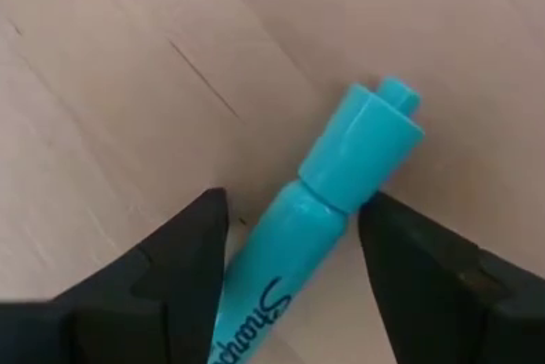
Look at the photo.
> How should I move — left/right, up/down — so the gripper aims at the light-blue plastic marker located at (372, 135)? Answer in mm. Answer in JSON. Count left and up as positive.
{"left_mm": -10, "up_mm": 29}
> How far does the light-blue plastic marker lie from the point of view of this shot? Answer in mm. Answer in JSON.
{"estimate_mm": 80}
